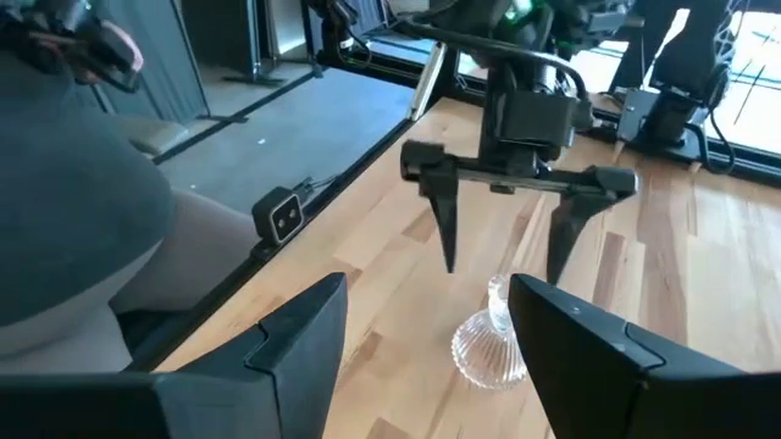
The displacement from the fingertips to the holder seen at 491,339 in the end-effector frame is 7.3 centimeters to the right, 17.1 centimeters down and 20.2 centimeters forward.
